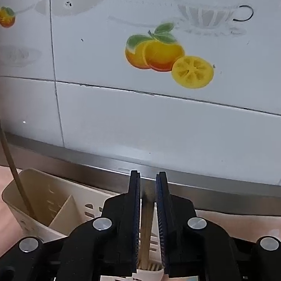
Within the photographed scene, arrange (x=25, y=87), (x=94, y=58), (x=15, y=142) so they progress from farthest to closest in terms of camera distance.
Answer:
(x=15, y=142) → (x=25, y=87) → (x=94, y=58)

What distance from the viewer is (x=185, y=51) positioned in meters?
0.233

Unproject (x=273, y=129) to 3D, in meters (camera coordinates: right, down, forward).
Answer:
(0.162, -0.011, 0.256)

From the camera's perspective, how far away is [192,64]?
0.786 feet

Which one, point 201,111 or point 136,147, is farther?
point 136,147

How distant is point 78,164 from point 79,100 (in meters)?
0.093

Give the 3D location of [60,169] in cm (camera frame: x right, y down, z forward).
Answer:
(-12.2, 4.6, 34.8)

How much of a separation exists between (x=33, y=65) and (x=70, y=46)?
2.67 inches

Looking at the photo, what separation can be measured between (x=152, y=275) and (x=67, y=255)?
7.43 inches

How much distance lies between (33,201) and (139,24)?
0.807 feet

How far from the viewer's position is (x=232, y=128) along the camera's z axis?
270mm

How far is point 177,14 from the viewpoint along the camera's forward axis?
0.212m

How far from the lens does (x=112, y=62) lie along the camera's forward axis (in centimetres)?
26.1

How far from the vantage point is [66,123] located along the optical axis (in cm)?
33.0

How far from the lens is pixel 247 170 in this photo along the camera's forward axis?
0.299 m

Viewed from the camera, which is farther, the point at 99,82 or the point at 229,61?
the point at 99,82

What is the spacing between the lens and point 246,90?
9.43 inches
